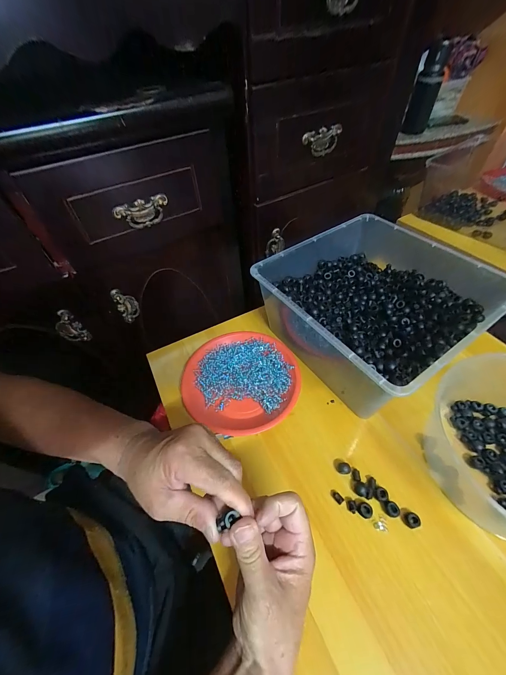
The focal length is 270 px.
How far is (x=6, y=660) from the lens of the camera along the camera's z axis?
6.97 inches

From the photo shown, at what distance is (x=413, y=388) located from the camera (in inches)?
11.57

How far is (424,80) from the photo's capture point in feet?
3.289

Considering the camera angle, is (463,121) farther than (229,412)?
Yes

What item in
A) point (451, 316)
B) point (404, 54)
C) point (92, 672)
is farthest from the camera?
point (404, 54)

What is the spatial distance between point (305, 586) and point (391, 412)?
28.0 cm

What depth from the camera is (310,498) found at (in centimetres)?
36.1

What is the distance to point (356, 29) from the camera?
43.1cm

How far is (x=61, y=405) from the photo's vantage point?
1.038 feet

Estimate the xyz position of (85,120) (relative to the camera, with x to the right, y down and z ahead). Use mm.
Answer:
(-207, -270, 335)

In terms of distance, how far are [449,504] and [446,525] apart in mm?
26

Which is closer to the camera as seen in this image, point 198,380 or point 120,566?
point 120,566

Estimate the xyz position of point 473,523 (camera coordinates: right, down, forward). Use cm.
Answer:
(26.9, 22.6, 32.9)

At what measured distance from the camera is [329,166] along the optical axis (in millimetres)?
569

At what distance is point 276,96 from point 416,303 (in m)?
0.411

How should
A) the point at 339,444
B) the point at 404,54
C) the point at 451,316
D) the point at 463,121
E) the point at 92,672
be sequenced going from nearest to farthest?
1. the point at 92,672
2. the point at 339,444
3. the point at 451,316
4. the point at 404,54
5. the point at 463,121

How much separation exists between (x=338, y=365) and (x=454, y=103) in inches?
61.52

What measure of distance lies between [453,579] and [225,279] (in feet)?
2.050

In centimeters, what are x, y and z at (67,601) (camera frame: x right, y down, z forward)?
(-16.3, 23.1, 23.7)

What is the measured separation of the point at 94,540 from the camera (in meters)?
0.310

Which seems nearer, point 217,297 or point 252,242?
point 252,242

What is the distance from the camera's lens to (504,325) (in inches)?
43.54

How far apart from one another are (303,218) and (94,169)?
1.367 ft
